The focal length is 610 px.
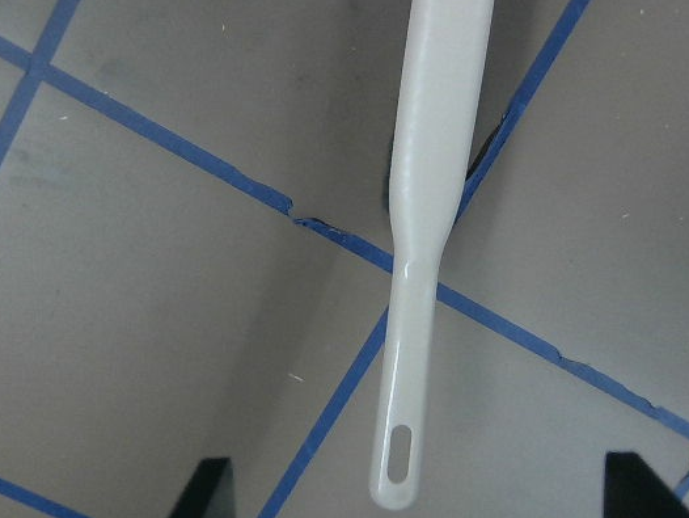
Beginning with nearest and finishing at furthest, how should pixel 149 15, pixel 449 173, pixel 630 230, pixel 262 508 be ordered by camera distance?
1. pixel 449 173
2. pixel 149 15
3. pixel 630 230
4. pixel 262 508

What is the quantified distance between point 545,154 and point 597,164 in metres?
0.033

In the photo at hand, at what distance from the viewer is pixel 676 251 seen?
14.35 inches

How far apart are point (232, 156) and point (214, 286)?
7.7 centimetres

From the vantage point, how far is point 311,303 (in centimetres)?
36.5

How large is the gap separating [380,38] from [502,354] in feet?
0.668

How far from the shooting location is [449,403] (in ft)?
1.259

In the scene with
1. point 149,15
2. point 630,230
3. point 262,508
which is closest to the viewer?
point 149,15

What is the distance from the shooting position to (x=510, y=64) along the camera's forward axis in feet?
1.103

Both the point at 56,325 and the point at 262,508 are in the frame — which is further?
the point at 262,508

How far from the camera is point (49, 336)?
36.5 centimetres

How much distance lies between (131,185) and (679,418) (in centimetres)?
37.4

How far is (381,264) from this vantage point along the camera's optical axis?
36.1 centimetres

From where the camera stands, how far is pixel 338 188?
13.77 inches

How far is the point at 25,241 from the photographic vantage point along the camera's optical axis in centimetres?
35.2

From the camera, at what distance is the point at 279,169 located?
0.346 metres

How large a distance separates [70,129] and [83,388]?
153 mm

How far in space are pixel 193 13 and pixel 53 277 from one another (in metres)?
0.169

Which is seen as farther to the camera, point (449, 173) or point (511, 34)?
point (511, 34)

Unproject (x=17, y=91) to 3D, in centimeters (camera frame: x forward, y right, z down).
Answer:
(33.3, -17.6, -9.1)

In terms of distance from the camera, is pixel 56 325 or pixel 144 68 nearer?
pixel 144 68

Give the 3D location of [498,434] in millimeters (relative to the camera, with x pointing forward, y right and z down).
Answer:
(390, 100, 114)

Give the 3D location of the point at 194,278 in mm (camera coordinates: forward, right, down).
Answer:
(360, -87, 11)
